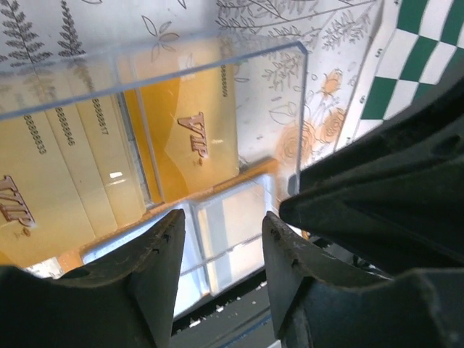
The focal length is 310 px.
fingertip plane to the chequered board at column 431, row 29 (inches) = 7.4
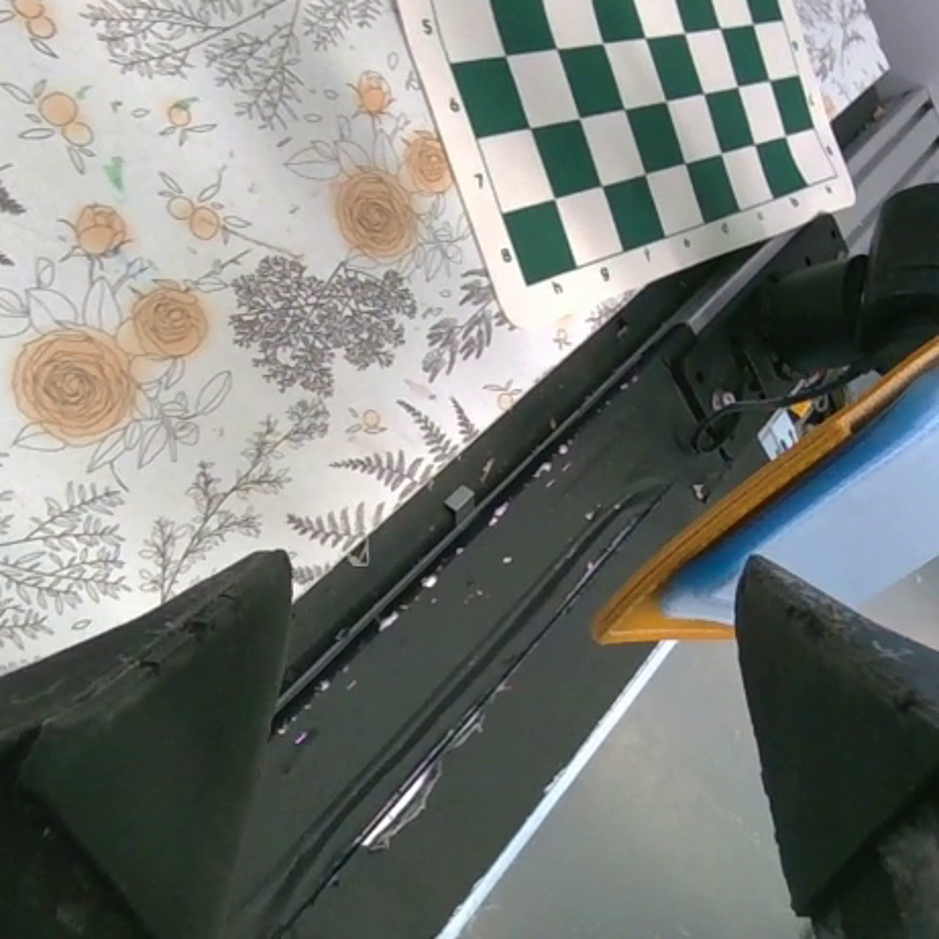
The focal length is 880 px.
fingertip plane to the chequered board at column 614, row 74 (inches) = 15.5
